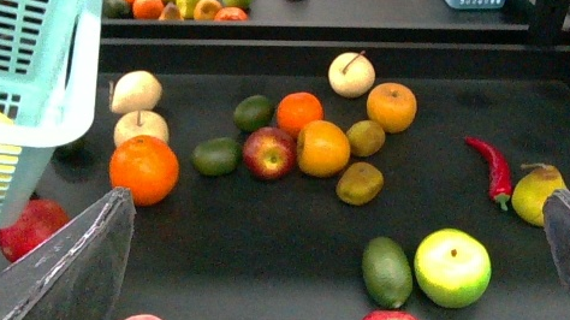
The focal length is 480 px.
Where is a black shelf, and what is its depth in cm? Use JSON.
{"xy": [273, 288], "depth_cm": 58.9}
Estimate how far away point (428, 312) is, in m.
0.556
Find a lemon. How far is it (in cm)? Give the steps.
Position in the image: (536, 193)
Endpoints: (520, 217), (551, 164)
Size in pixels = sqrt((551 - 520)^2 + (217 - 164)^2) = 61 px
Actual size ≈ 8.6 cm
Distance = focal length * actual size / size in pixels = 480 * 8.6 / 61 = 67.7 cm
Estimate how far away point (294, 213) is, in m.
0.696
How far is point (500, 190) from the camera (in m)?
0.703
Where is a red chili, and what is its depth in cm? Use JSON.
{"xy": [498, 171], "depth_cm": 73.9}
